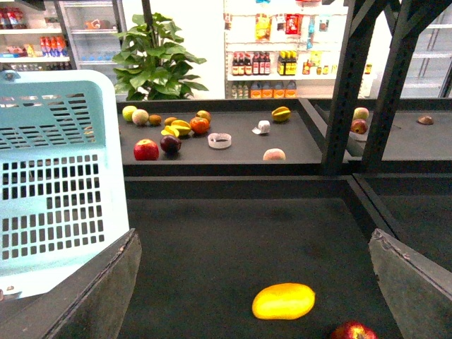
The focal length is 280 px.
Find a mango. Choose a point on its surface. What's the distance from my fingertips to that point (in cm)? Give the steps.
Where the fingertips would meet: at (248, 235), depth ~ 10.0 cm
Mango: at (284, 301), depth ~ 52.5 cm
Forward = object depth - fingertip depth = 52.5 - 10.0 = 42.5 cm
Right of the fingertips ~ 10.1 cm
Down from the fingertips ~ 22.0 cm
Distance = sqrt(forward**2 + right**2 + down**2) = sqrt(42.5**2 + 10.1**2 + 22.0**2) = 48.9 cm
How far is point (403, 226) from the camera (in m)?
0.742
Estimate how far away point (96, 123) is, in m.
0.462
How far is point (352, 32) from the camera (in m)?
0.636
